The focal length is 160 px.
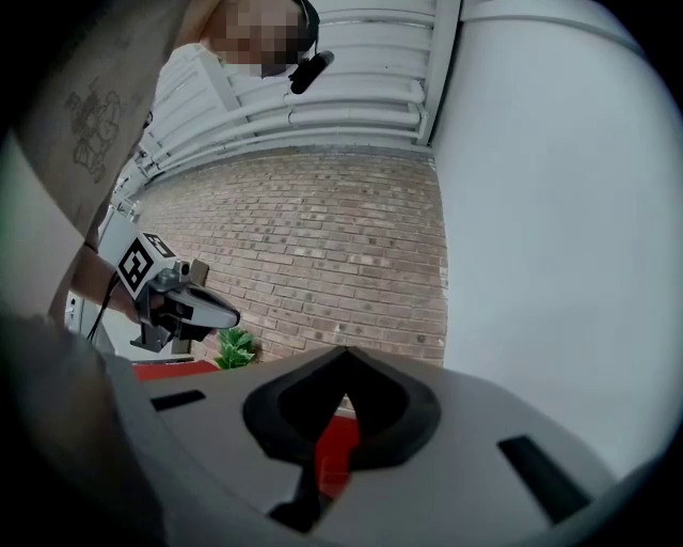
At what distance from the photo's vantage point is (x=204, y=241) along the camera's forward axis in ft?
3.21

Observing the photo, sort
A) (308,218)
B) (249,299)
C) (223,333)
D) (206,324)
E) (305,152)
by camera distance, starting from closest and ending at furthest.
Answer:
(206,324) → (223,333) → (249,299) → (308,218) → (305,152)

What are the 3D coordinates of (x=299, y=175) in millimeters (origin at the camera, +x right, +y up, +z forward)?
(-361, 707, 1085)

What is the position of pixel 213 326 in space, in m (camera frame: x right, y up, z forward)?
(-0.187, -0.080, 0.181)

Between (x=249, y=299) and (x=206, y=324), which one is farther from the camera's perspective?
(x=249, y=299)

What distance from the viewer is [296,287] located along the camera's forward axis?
818 mm

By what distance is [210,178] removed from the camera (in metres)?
1.24

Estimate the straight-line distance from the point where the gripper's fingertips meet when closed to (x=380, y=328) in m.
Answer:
0.68

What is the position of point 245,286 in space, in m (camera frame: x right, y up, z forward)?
(-0.589, -0.102, 0.841)

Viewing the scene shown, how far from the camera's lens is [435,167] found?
103.5 cm

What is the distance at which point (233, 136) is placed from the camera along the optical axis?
1073mm

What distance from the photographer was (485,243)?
0.50 m

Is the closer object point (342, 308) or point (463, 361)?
point (463, 361)

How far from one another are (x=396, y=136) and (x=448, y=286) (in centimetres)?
126.0

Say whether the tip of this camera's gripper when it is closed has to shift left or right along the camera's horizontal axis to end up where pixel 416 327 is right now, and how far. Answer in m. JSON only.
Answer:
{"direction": "right", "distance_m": 0.342}

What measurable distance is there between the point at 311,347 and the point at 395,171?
1248 mm

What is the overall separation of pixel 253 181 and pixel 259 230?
1.807ft

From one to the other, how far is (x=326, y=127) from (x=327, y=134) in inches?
2.23

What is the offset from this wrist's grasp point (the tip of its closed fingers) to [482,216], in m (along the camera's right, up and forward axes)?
(0.556, 0.267, 0.410)

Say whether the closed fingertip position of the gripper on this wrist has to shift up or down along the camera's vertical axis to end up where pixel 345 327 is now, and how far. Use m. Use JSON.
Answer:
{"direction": "down", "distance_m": 0.225}

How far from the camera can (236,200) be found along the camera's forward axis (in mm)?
1073

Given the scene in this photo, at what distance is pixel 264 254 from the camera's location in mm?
895

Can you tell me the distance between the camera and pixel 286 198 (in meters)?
1.02

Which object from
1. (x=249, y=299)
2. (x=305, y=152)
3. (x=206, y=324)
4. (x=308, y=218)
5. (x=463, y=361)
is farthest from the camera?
(x=305, y=152)

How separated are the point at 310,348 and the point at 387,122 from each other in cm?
160.4

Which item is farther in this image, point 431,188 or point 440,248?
point 431,188

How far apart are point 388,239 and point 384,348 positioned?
1.850 ft
